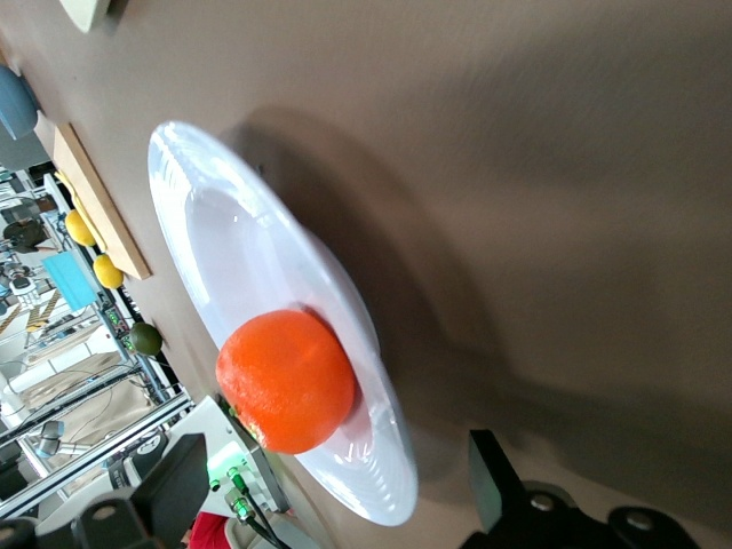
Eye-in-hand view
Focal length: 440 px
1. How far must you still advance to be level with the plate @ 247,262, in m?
0.113
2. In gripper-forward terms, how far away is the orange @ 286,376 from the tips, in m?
0.037
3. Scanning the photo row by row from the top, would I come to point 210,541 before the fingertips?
no
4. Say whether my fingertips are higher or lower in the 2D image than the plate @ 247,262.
lower
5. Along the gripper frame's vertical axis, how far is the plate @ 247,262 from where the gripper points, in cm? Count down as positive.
-5.6
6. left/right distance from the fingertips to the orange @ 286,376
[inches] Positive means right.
-1.0
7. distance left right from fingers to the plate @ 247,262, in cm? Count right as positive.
-6.2
